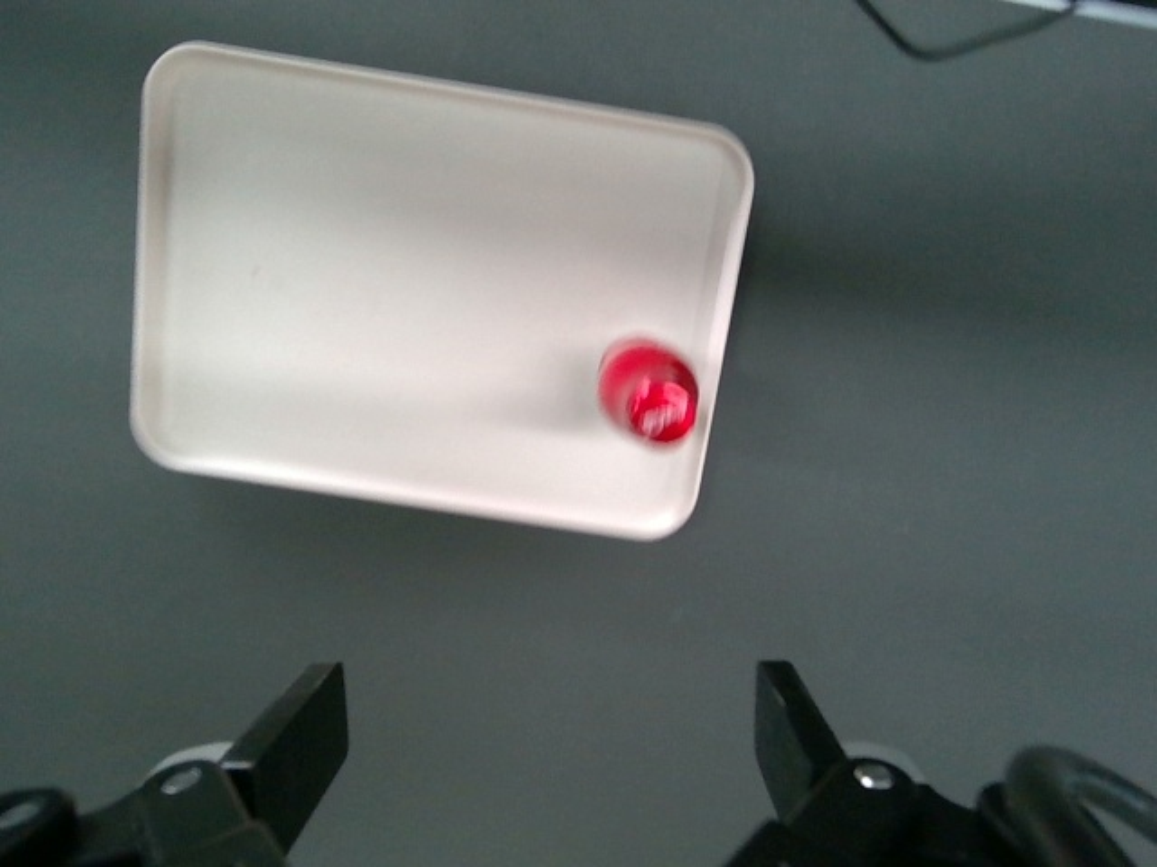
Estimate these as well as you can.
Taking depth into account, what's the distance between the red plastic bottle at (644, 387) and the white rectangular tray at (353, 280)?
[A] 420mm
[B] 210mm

[B] 210mm

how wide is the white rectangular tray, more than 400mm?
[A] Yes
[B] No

[B] No

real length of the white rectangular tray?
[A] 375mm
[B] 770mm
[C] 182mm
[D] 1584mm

[A] 375mm

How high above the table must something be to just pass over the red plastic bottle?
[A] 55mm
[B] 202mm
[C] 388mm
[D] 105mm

[D] 105mm

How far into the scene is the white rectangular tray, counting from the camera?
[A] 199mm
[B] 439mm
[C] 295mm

[B] 439mm

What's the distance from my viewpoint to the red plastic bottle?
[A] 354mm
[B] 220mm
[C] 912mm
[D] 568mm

[A] 354mm

